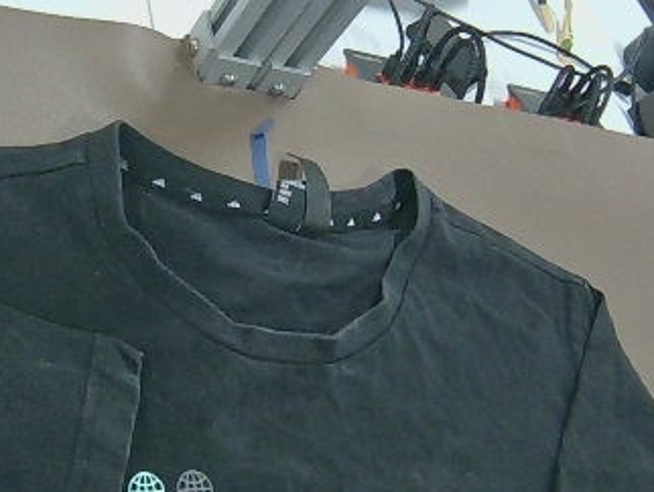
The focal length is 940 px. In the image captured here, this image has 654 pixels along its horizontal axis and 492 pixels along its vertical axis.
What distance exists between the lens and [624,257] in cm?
67.1

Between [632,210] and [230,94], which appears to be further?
[632,210]

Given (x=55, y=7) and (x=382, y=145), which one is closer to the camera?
(x=382, y=145)

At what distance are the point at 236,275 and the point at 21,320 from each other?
0.383 feet

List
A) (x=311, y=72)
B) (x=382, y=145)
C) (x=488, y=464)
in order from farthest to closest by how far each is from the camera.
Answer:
(x=382, y=145) > (x=311, y=72) > (x=488, y=464)

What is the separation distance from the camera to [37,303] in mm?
409

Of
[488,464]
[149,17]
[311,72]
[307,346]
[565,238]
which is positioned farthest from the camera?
[149,17]

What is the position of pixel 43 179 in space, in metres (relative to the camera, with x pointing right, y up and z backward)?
(-0.132, 0.031, -0.438)

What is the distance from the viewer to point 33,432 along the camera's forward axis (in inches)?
14.81

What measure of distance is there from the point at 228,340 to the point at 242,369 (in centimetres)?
1.5

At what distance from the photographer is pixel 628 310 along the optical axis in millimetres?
646

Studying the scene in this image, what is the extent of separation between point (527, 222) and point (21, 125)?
33.2 centimetres

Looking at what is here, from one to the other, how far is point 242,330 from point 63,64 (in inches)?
6.61

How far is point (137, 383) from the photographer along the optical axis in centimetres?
41.2

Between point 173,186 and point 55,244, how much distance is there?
0.079 m

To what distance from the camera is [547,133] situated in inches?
27.27

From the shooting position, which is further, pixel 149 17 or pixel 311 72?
pixel 149 17

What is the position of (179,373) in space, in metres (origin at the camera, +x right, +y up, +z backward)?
(-0.068, -0.058, -0.429)

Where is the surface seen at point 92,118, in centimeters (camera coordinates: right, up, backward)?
(-12.0, 6.5, -48.2)

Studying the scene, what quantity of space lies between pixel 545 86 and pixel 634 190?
22.2 centimetres

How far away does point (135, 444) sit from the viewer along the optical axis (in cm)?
40.1

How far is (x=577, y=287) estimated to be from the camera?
616 mm

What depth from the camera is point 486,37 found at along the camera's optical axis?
0.898m
